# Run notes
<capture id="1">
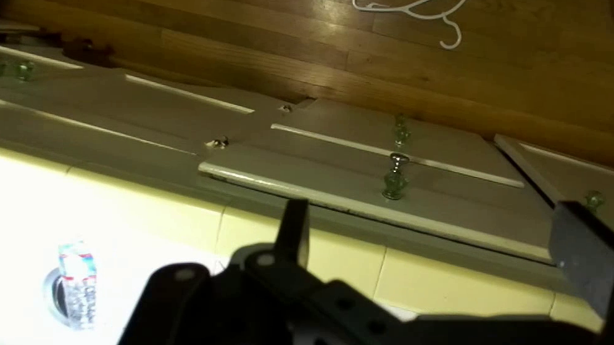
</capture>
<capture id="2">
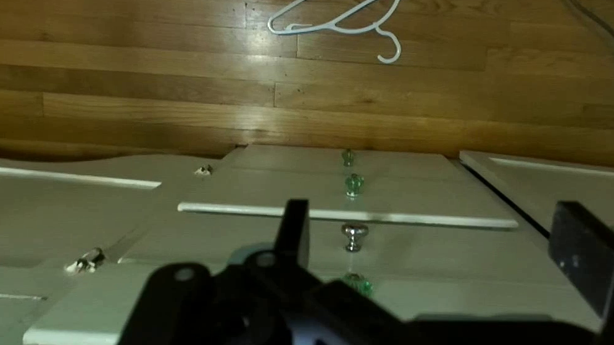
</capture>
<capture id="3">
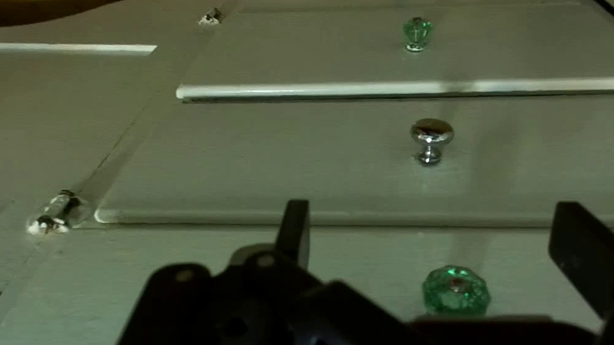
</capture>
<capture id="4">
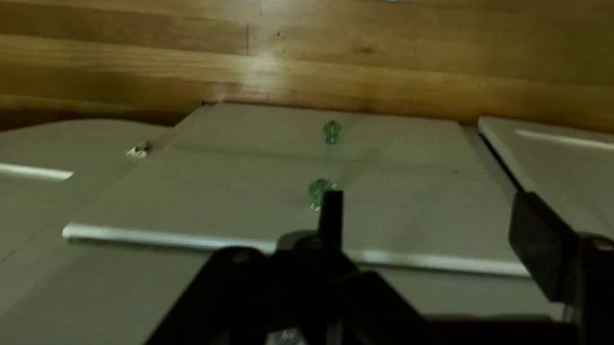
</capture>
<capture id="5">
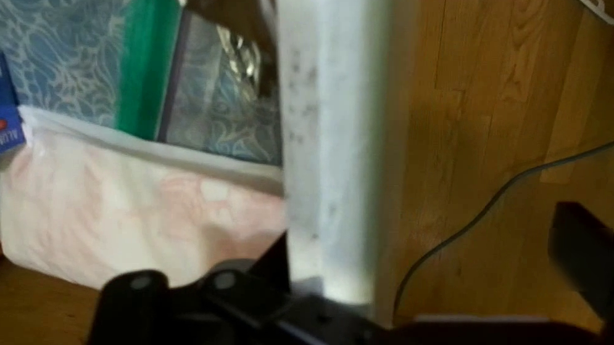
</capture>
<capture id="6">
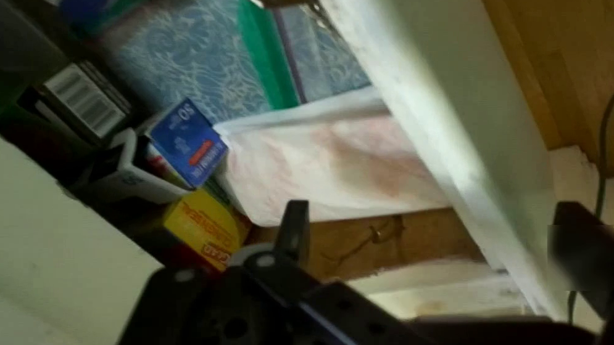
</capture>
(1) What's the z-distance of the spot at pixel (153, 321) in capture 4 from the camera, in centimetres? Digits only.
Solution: 34.0
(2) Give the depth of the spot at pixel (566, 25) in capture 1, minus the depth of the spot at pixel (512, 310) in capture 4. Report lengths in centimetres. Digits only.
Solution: 74.8
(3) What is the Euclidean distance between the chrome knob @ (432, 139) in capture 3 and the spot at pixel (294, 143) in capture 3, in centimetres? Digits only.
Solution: 11.1
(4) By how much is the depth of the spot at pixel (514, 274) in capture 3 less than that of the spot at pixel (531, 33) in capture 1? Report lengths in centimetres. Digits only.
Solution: 89.7
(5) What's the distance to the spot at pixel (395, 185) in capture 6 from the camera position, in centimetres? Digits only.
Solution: 23.3
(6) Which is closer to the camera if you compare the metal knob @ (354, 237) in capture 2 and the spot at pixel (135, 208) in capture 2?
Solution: metal knob @ (354, 237) in capture 2
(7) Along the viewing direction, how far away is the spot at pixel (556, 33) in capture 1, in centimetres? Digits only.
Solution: 111.9
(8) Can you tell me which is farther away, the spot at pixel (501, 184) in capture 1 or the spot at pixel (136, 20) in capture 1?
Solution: spot at pixel (136, 20) in capture 1
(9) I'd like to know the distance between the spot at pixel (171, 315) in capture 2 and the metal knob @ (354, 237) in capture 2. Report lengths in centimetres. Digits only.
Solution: 40.2
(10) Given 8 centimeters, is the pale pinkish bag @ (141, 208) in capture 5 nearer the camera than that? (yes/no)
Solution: No
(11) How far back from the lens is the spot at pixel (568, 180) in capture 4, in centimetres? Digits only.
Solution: 59.9
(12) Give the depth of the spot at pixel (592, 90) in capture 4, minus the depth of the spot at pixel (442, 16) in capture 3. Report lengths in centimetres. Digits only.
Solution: 26.8
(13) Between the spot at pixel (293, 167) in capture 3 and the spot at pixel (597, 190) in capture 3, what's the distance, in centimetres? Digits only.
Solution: 21.0
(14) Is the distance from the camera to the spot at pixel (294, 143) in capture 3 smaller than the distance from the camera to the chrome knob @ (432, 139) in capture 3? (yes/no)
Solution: No
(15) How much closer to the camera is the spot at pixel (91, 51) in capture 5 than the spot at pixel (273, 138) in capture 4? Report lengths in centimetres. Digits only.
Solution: 49.7
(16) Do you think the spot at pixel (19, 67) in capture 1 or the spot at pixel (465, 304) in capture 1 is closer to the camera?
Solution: spot at pixel (465, 304) in capture 1
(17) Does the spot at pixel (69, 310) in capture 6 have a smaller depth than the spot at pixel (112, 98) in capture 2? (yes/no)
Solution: Yes
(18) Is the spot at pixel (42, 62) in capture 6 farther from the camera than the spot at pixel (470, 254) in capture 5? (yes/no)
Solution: No
